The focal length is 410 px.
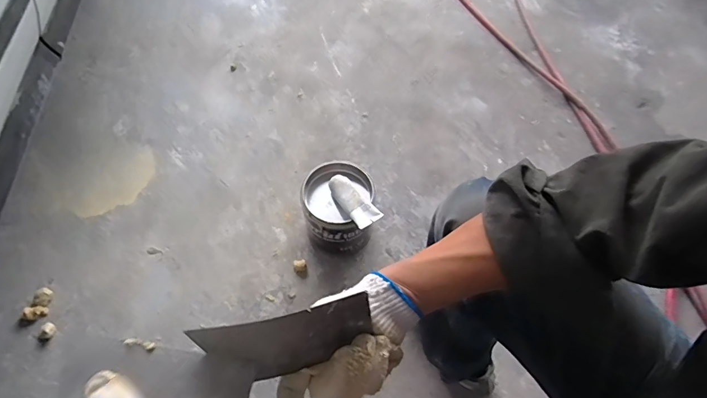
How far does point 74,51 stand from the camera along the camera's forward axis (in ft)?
3.970

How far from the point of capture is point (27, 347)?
0.834m

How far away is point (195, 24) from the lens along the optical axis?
4.222 feet

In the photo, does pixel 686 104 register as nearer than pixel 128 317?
No

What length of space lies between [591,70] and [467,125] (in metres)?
0.433

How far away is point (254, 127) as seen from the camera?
1096mm

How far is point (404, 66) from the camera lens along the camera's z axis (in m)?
1.226

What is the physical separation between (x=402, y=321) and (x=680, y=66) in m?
1.301

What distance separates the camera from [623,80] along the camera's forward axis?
3.893ft

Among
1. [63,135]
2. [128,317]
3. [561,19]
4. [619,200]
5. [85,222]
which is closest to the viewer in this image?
[619,200]

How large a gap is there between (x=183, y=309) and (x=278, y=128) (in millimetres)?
504

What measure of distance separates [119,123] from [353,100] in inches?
24.83

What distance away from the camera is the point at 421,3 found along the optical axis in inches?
52.98

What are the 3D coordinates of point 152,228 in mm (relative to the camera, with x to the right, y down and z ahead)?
(-468, 68, 959)

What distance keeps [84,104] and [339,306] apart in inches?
45.09

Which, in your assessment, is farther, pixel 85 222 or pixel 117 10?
pixel 117 10

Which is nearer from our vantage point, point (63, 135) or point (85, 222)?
point (85, 222)

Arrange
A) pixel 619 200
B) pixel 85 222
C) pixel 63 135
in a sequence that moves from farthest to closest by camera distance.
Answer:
pixel 63 135
pixel 85 222
pixel 619 200

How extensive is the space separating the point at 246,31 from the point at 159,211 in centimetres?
62.5

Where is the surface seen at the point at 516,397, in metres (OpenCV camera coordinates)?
(0.316, 0.385, 0.795)

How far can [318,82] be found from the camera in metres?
1.171

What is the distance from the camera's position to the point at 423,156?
1069mm

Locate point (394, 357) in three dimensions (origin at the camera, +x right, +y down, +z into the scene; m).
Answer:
(0.038, 0.147, 0.381)
